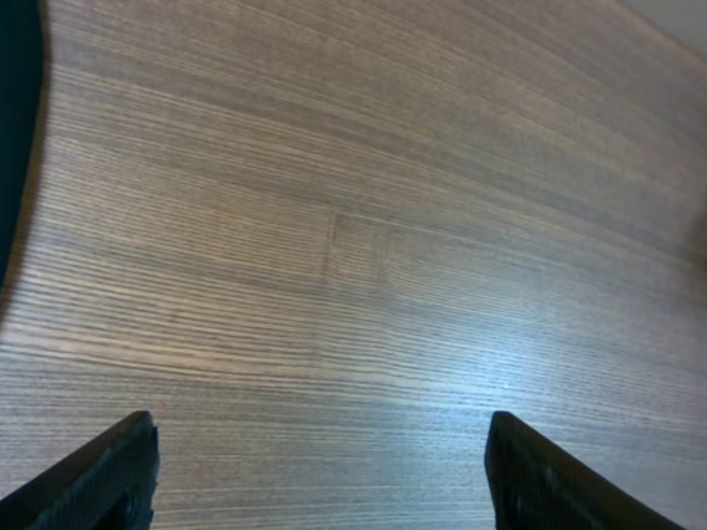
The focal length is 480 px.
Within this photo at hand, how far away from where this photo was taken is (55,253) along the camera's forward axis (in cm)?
20.3

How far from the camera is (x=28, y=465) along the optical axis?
0.186 meters

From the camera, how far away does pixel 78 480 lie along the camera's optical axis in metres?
0.064

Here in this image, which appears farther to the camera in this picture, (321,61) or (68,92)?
(321,61)

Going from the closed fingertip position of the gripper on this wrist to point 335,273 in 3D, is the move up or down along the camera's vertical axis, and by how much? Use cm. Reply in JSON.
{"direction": "up", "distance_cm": 2.9}

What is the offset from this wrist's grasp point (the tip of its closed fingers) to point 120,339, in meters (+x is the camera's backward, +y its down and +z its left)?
(-0.115, 0.000, 0.099)

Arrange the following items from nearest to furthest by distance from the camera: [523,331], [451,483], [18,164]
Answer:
[18,164] → [451,483] → [523,331]

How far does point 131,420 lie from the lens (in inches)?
3.32

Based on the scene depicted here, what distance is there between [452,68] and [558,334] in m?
0.204

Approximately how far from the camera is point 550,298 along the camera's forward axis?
35.3 cm

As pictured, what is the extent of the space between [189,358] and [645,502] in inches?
14.18

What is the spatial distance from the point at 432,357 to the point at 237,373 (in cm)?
12.0

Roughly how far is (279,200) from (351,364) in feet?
0.323

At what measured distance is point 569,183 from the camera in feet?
1.260

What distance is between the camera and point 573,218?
380 mm

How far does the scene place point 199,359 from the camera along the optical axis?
0.742 ft

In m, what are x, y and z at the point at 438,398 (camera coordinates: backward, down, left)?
(-0.291, 0.080, -0.051)

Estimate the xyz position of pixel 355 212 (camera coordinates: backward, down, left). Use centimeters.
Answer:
(-28.3, -3.1, -0.1)

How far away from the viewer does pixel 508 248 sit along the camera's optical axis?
13.40 inches

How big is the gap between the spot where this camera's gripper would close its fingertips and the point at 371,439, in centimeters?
18.2

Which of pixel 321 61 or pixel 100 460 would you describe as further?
pixel 321 61

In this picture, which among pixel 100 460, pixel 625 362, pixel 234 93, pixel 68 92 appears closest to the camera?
pixel 100 460

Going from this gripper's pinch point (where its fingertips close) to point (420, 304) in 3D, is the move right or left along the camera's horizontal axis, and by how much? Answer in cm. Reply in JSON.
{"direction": "right", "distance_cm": 4.7}

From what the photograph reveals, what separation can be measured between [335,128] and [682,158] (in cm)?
37.9

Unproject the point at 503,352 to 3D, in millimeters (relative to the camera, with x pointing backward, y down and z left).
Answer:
(-322, 58, -99)

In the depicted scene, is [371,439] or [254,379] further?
[371,439]

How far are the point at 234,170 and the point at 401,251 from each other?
110mm
